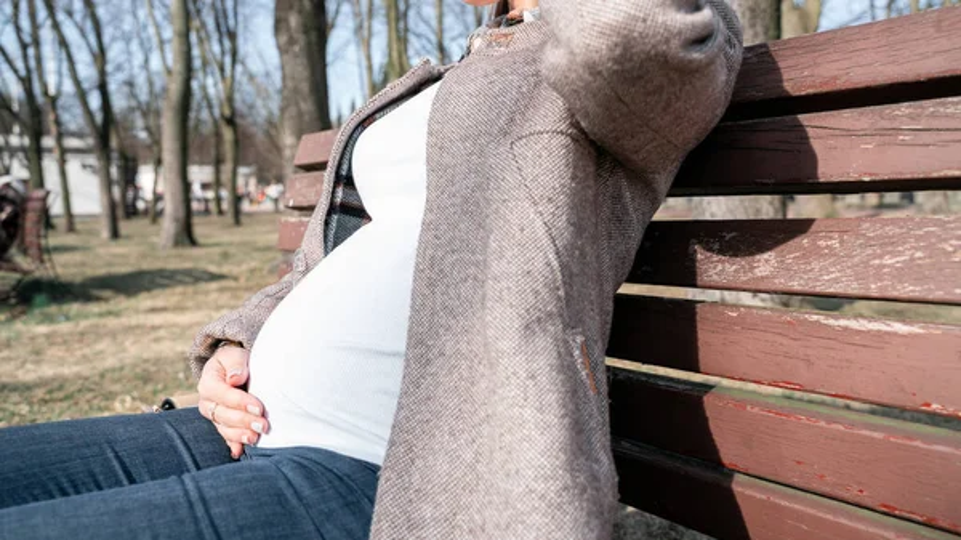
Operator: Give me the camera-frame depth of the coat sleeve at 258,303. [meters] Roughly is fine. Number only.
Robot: 1.9
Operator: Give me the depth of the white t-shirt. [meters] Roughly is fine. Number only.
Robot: 1.7
